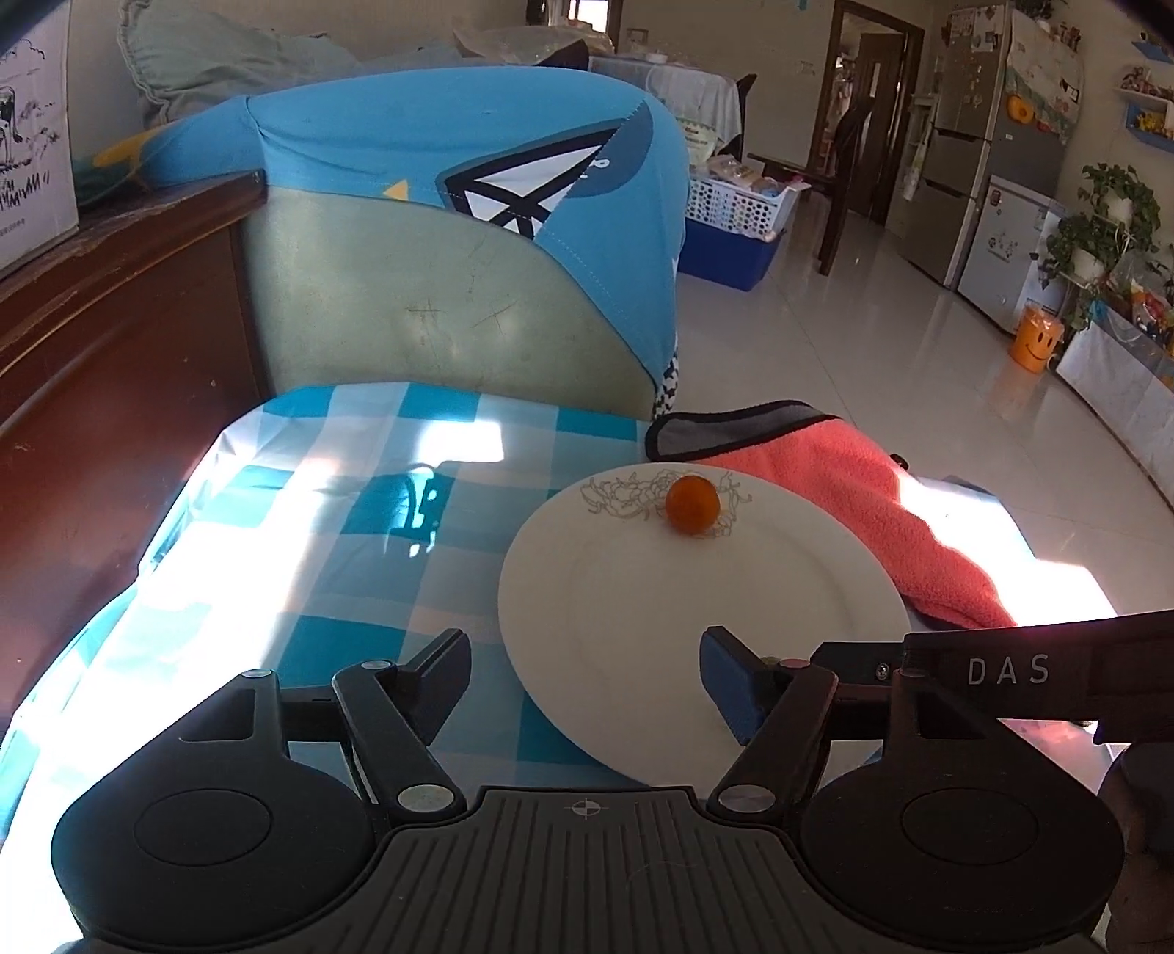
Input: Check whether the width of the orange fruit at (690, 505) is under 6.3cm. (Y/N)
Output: Y
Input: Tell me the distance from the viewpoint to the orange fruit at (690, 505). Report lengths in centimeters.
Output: 29.5cm
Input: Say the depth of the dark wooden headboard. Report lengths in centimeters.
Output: 22.4cm
